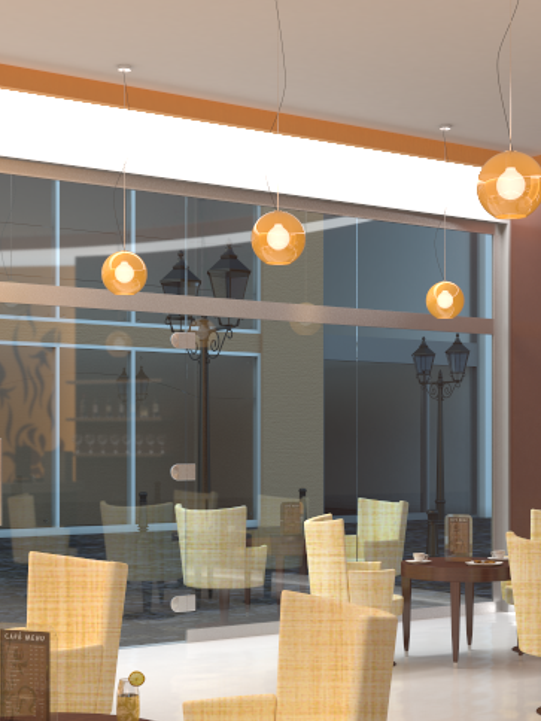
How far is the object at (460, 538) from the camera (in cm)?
935.5
